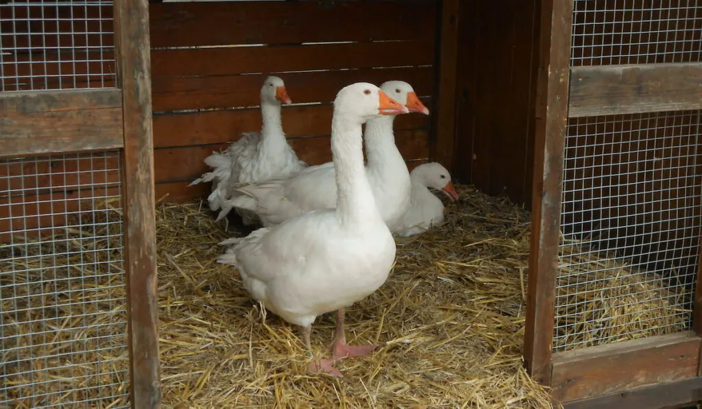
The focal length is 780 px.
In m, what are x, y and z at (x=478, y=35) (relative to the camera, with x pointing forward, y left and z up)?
(6.65, -1.10, 1.45)

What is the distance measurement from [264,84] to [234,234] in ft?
3.83

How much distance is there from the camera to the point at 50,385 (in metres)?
3.52

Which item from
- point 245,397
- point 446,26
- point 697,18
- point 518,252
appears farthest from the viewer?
point 446,26

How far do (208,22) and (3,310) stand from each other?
280 cm

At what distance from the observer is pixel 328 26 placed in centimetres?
636

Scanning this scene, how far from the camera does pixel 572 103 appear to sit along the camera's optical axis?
356cm

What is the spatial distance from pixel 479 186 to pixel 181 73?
2.75 m

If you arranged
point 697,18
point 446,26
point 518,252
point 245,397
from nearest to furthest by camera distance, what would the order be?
point 245,397, point 697,18, point 518,252, point 446,26

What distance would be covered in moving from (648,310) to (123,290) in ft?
9.87

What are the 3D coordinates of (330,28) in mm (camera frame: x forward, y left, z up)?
(6375, 166, 1448)

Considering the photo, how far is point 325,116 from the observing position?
6547 millimetres

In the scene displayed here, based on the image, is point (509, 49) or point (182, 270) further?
point (509, 49)

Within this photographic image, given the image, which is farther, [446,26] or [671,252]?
[446,26]

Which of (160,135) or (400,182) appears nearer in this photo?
(400,182)

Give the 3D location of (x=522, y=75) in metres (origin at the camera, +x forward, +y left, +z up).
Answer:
(6.12, -1.35, 1.02)

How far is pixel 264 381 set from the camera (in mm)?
3785

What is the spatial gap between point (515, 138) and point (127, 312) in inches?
156

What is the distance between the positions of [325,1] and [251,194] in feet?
6.09

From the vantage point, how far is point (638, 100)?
370 cm

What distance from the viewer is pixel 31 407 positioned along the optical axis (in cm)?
335

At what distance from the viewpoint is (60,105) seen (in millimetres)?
2861

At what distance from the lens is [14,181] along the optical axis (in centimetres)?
542
